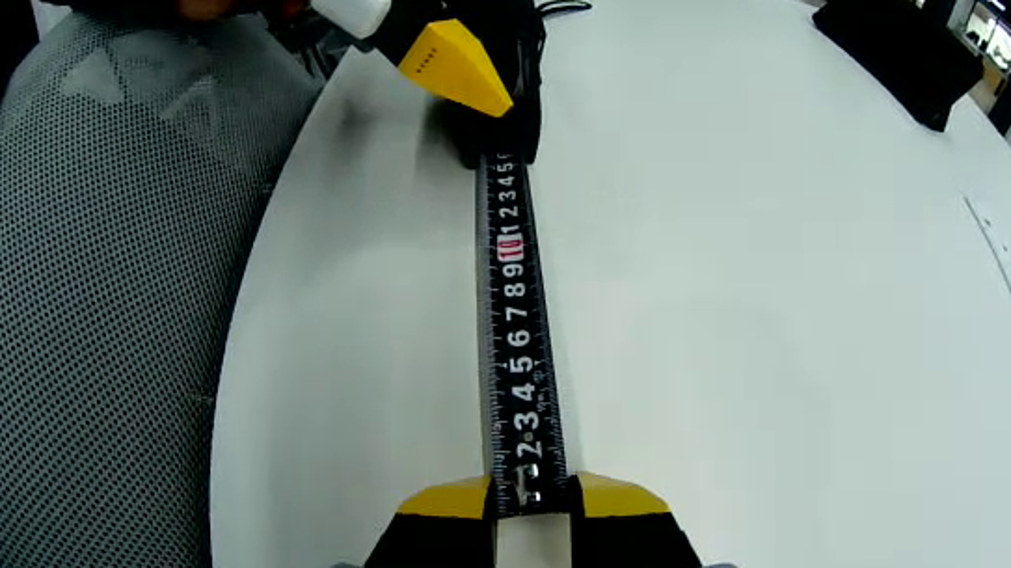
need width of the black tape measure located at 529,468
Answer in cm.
2.3
